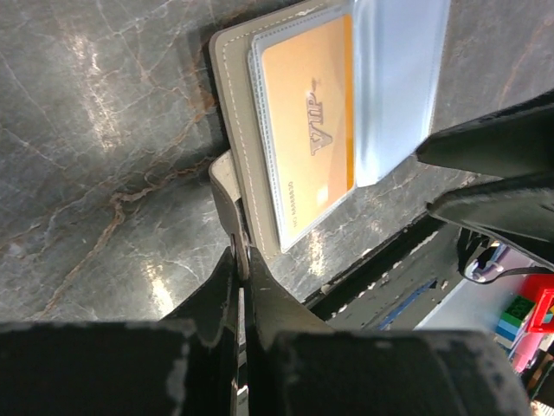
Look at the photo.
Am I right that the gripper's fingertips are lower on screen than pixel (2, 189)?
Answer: Yes
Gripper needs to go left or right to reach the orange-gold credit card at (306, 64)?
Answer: Right
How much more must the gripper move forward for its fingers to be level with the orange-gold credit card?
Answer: 5.5 cm
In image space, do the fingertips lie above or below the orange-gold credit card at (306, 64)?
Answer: Below
